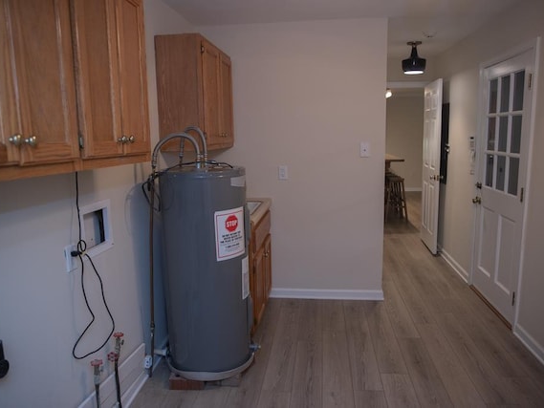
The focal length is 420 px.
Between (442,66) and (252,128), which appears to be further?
(442,66)

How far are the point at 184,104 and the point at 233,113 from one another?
982mm

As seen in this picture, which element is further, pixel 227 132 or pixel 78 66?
pixel 227 132

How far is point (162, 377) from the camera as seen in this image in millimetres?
2562

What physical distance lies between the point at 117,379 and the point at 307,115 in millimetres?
2414

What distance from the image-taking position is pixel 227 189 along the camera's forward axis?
2.24 meters

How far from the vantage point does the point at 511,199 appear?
3122 millimetres

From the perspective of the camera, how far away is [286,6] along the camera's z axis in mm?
2958

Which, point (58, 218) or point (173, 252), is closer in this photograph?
point (58, 218)

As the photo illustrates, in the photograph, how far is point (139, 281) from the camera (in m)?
2.49

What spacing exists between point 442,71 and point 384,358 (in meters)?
3.65

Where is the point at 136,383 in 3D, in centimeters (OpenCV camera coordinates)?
(-79, 104, 242)

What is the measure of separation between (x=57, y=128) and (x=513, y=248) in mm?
3103

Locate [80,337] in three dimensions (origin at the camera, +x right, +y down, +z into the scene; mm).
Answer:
(-864, 605, 1893)

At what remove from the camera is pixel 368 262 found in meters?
3.69

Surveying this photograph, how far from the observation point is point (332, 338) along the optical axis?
3.01 metres

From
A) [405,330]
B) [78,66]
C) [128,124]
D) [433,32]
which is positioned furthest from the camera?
[433,32]

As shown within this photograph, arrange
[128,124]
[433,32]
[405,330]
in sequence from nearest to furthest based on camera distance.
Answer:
[128,124] < [405,330] < [433,32]

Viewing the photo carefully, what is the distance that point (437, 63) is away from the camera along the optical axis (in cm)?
514

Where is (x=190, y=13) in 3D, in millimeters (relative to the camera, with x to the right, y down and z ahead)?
(-603, -1413, 3100)

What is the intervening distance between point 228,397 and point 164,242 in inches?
37.5

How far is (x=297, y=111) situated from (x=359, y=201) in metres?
0.93

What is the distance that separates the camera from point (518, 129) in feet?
9.97
